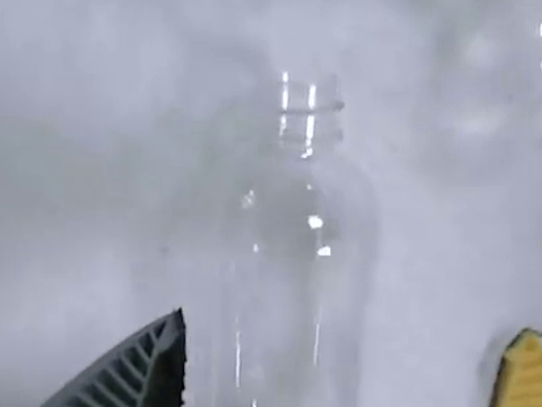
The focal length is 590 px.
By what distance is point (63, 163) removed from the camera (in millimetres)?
151

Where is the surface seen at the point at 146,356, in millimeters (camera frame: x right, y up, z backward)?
(-23, -29, -109)

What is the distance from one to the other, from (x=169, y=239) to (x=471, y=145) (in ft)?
0.27

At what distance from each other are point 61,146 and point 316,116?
65 millimetres

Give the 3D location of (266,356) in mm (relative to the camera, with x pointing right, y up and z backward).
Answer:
(-1, -45, -172)

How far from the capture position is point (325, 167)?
0.16 meters

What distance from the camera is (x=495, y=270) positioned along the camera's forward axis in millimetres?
168

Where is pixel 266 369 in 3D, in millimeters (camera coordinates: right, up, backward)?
(-1, -49, -173)

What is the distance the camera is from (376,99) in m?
0.15

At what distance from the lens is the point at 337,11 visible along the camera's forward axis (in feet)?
0.47

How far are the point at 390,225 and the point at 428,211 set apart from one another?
0.01m

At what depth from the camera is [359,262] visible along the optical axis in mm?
165

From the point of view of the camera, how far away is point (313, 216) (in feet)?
0.52

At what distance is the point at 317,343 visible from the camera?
0.17 meters

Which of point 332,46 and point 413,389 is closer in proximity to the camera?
point 332,46

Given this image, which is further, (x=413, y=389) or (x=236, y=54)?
(x=413, y=389)

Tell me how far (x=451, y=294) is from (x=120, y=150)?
0.10m

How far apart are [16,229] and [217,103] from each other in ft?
0.21

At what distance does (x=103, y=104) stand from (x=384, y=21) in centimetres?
7.1

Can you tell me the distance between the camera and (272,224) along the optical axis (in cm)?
16.0
